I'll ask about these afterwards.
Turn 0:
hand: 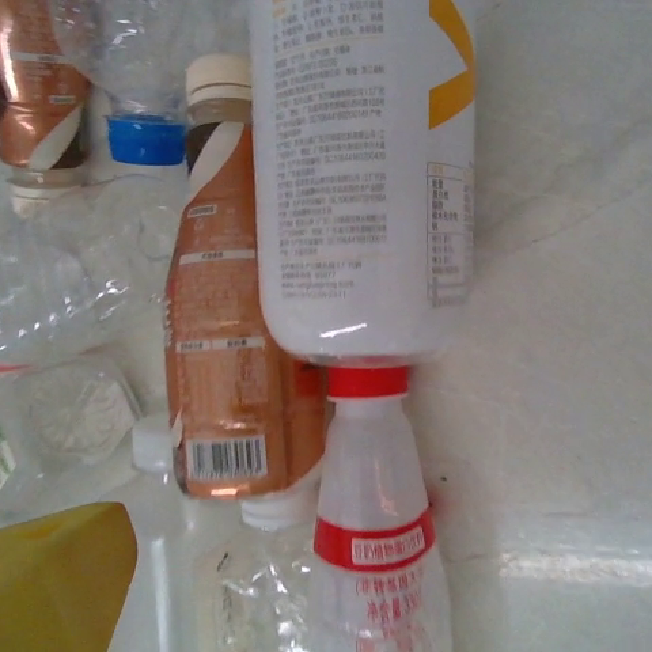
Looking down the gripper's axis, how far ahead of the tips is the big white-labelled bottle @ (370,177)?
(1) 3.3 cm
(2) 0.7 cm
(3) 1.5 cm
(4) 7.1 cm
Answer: 4
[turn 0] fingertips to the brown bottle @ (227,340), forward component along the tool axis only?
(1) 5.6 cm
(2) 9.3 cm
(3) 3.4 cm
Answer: 2
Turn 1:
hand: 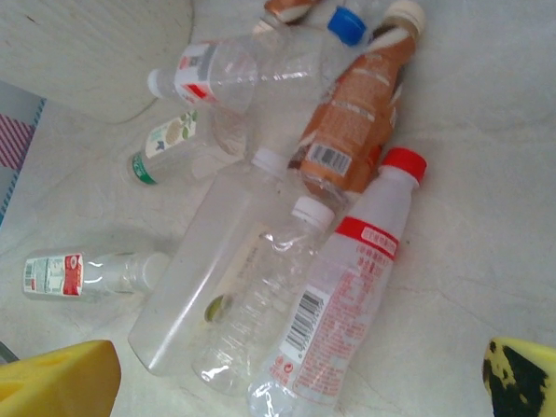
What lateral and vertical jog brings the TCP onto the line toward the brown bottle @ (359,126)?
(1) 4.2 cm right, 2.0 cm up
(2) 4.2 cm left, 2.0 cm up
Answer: 1
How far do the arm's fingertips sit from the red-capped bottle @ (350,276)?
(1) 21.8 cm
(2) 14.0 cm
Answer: 2
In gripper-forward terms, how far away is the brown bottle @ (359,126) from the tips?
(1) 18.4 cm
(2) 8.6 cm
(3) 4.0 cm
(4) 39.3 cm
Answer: 1
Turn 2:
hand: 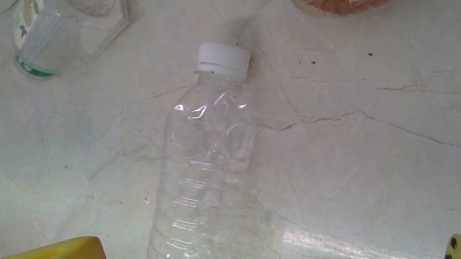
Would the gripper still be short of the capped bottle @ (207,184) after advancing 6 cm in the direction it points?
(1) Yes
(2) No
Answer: 1
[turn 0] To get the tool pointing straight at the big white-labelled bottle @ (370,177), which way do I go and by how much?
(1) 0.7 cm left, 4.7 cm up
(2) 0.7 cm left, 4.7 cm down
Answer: 1
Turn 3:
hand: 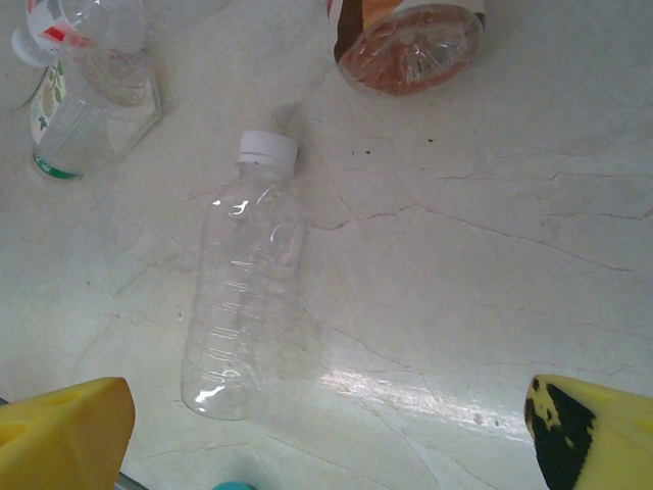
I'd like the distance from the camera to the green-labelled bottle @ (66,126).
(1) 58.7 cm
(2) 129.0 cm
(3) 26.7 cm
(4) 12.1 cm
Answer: 3
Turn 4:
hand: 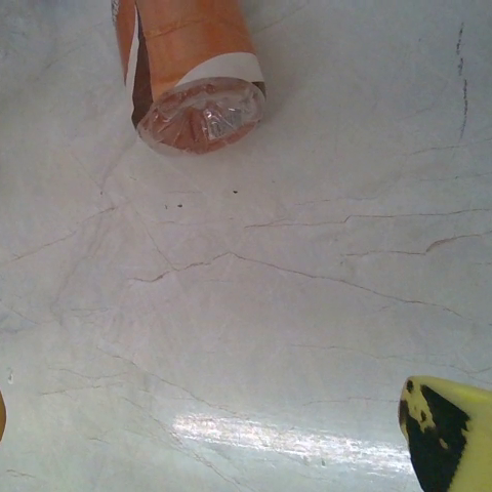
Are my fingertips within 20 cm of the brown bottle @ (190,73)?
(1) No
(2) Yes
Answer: 2
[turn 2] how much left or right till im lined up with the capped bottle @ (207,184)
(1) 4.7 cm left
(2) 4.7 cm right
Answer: 1
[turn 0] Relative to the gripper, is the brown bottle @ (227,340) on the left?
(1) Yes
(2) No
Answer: 1
